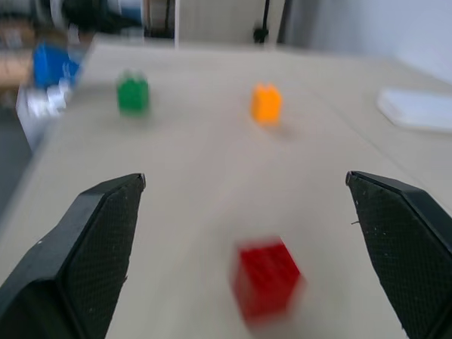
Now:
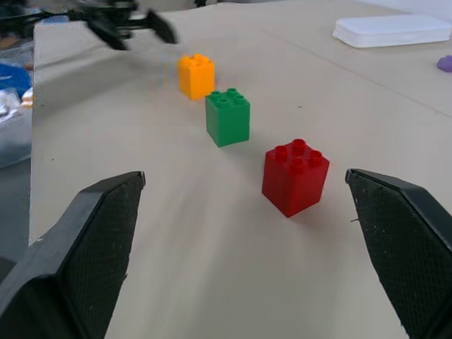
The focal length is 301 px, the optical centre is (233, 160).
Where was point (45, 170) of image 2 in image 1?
[30, 199]
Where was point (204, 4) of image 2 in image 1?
[263, 40]
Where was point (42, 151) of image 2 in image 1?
[37, 177]
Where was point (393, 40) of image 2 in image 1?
[441, 125]
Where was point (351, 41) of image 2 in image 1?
[393, 117]
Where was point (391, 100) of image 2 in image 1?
hidden
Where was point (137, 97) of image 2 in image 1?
[150, 137]
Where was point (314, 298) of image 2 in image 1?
out of view
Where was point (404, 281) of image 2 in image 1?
on the gripper
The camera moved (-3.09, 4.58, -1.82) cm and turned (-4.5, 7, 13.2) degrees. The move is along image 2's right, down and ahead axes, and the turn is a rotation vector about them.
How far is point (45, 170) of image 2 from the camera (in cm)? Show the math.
Match in image 1: (30, 199)
Lens distortion: small
With the camera's turn undone = (30, 199) rotated by (4.5, -7, -13.2) degrees = (-12, 231)
Parallax in y = 231 - 170 = 61 px
Pixels from centre = 231 - 160 = 71 px
Depth = (focal length * move down - pixels from centre * move ahead) / parallax = (301 * 4.58 - 71 * (-1.82)) / 61 = (1378.58 - (-129.22)) / 61 = 1507.8 / 61 = 24.7 cm
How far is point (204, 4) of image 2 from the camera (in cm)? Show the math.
Match in image 1: (263, 40)
Lens distortion: small
With the camera's turn undone = (263, 40) rotated by (4.5, -7, -13.2) degrees = (195, 12)
Parallax in x = 195 - 204 = -9 px, too small to triangulate
Estimated depth ~ 105.6 cm
